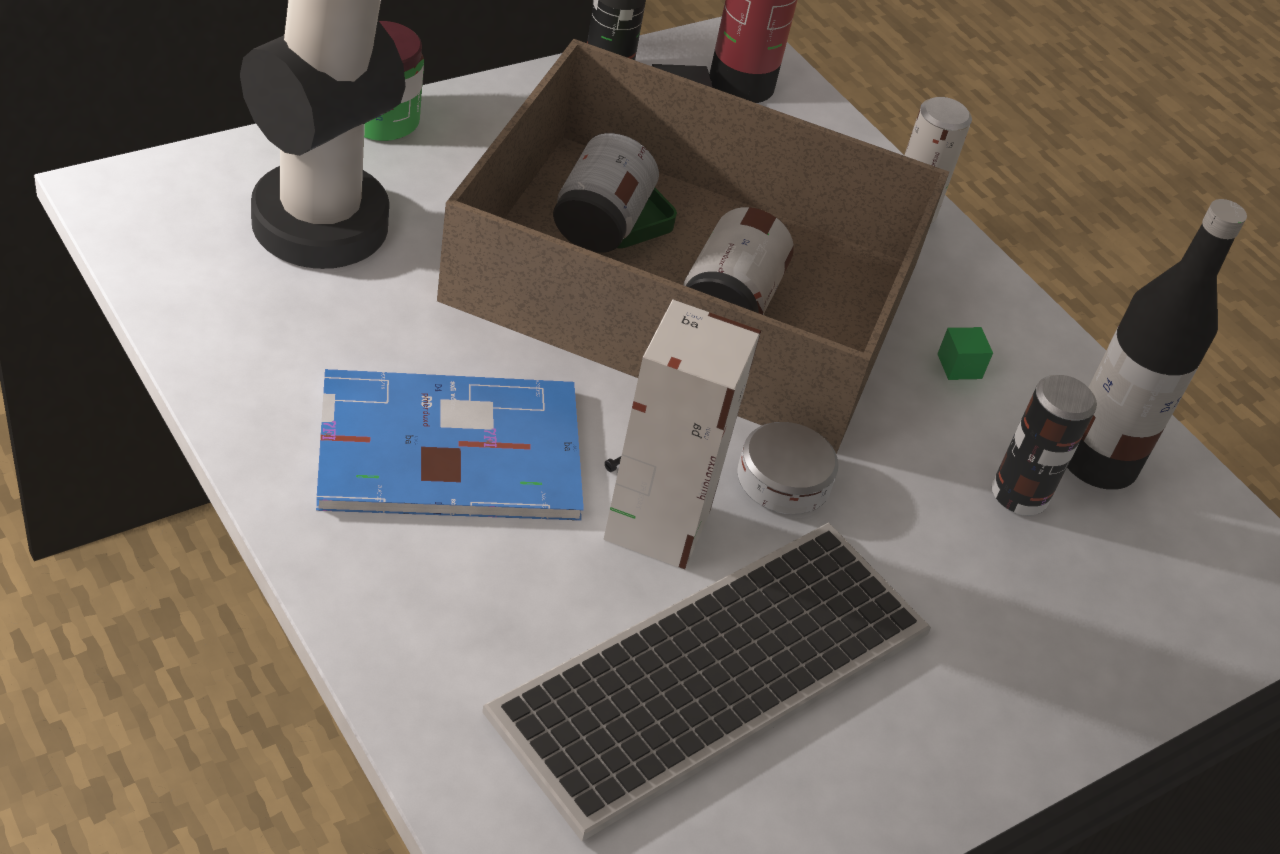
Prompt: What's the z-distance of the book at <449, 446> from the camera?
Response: 1.45 metres.

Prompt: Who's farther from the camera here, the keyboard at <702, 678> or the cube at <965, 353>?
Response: The cube.

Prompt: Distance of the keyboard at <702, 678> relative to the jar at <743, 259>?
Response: 0.44 metres.

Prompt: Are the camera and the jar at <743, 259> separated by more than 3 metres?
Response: No.

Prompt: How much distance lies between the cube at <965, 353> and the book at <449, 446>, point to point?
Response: 0.50 metres.

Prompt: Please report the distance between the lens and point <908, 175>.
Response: 1.67 metres.

